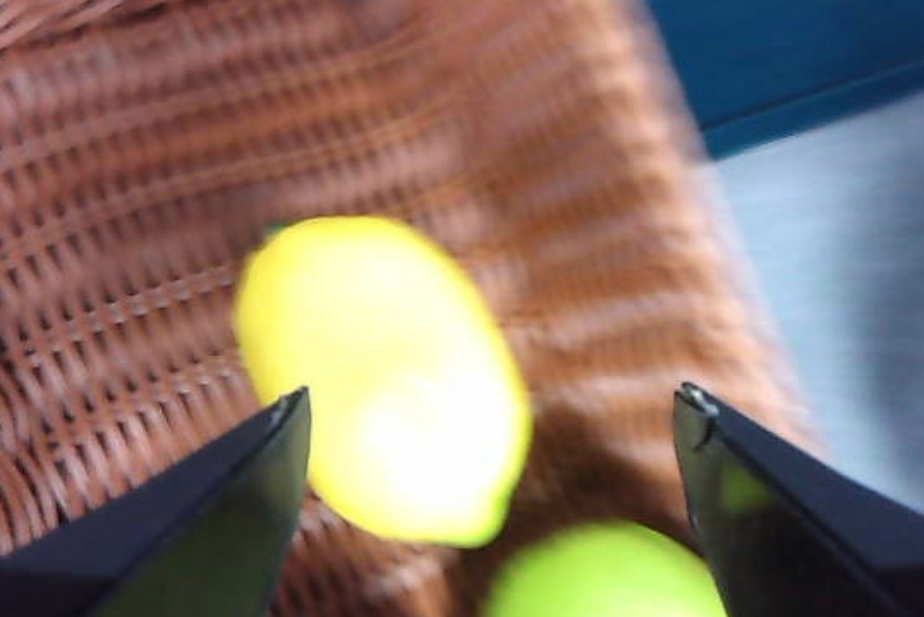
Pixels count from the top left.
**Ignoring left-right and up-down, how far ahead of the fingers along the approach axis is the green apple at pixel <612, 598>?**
Only counting the approach direction, the green apple at pixel <612, 598> is forward of the fingertip plane by 1.2 cm.

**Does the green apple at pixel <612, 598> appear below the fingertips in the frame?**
Yes.

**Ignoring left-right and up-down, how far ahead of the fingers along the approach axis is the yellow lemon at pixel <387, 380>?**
Only counting the approach direction, the yellow lemon at pixel <387, 380> is forward of the fingertip plane by 2.6 cm.

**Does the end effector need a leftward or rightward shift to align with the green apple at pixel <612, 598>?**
With the gripper as reference, the green apple at pixel <612, 598> sits to the right.

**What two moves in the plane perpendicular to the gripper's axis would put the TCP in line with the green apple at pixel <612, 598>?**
The sideways and vertical offset from the gripper's axis to the green apple at pixel <612, 598> is 2.4 cm to the right and 5.3 cm down.

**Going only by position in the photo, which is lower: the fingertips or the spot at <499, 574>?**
In the photo, the spot at <499, 574> appears lower than the fingertips.

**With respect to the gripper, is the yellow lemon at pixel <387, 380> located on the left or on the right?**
In this image, the yellow lemon at pixel <387, 380> sits on the gripper's left.

